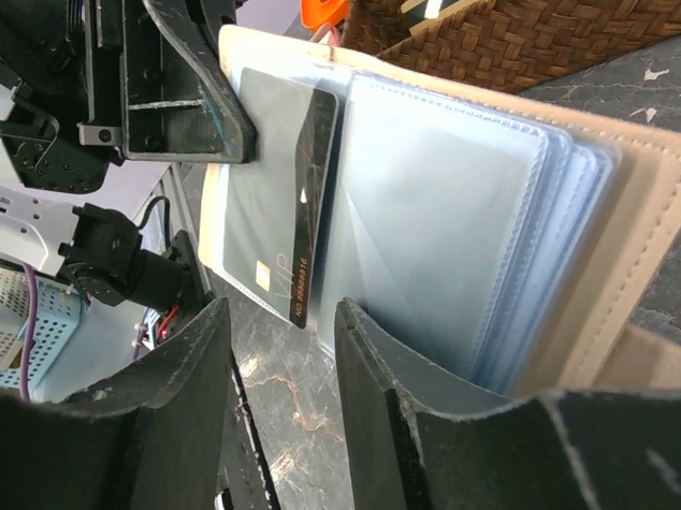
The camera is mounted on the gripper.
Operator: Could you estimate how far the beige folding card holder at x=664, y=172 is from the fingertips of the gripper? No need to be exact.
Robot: About 10 centimetres
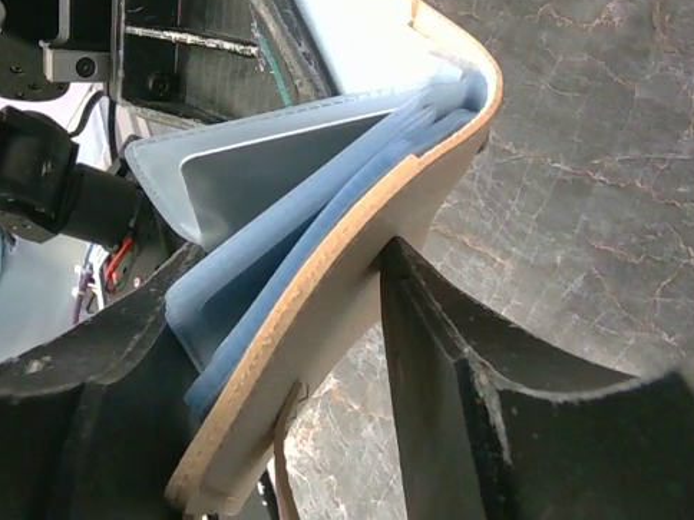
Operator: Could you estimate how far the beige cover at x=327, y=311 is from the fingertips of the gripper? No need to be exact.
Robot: About 4 centimetres
